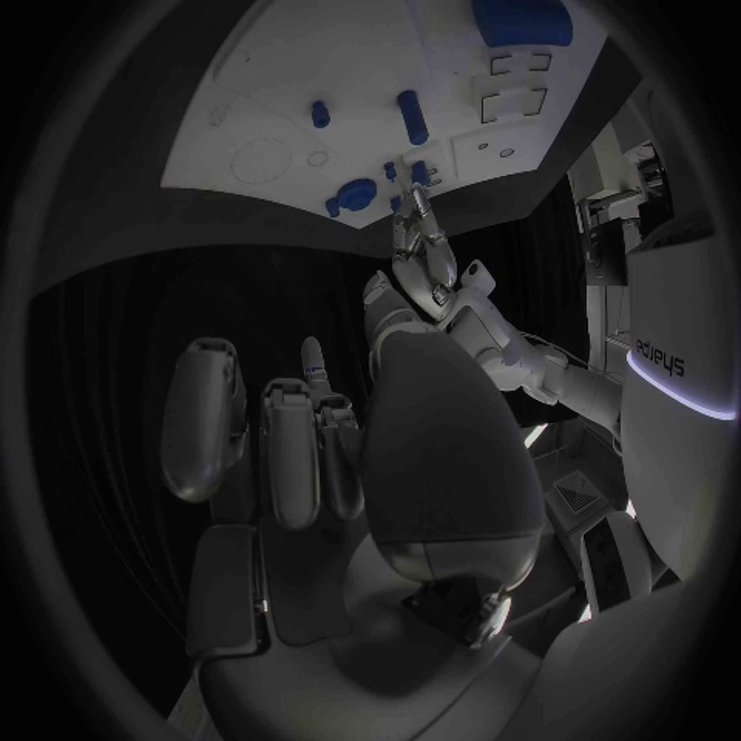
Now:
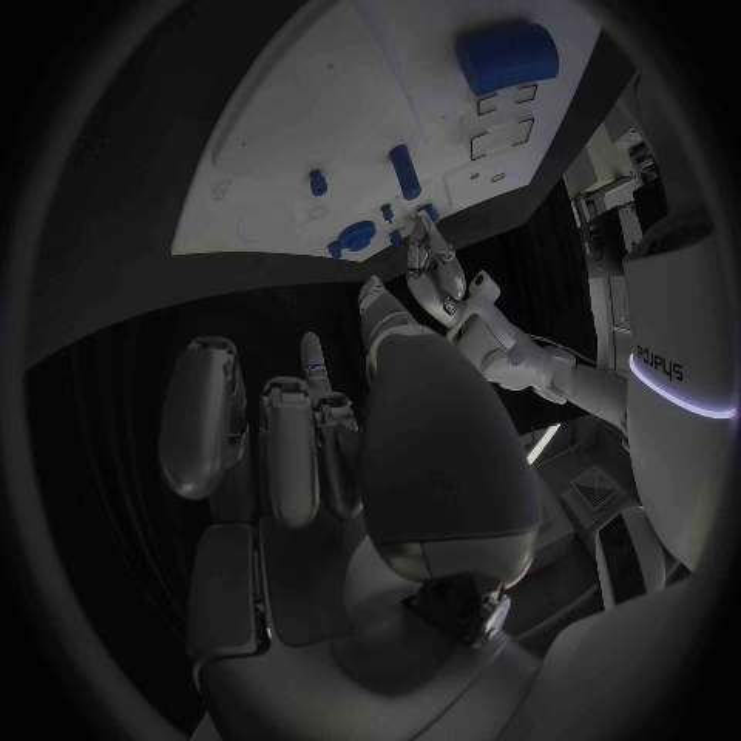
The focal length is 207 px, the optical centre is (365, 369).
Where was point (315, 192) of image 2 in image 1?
[316, 124]
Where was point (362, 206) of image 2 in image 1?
[364, 159]
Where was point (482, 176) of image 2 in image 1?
[491, 148]
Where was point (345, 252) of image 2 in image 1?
[342, 212]
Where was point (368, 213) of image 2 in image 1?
[370, 170]
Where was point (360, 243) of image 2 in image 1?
[359, 202]
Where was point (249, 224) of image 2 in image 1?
[245, 160]
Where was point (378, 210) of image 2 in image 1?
[381, 168]
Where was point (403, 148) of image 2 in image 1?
[413, 95]
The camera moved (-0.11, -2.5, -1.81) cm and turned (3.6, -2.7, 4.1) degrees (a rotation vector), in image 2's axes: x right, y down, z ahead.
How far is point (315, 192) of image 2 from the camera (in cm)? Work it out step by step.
Same point in image 1: (316, 124)
Lens distortion: too large to triangulate
Depth by eye ≈ 13.8 cm
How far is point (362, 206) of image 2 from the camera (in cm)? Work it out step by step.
Same point in image 1: (364, 159)
Lens distortion: too large to triangulate
Depth by eye ≈ 23.6 cm
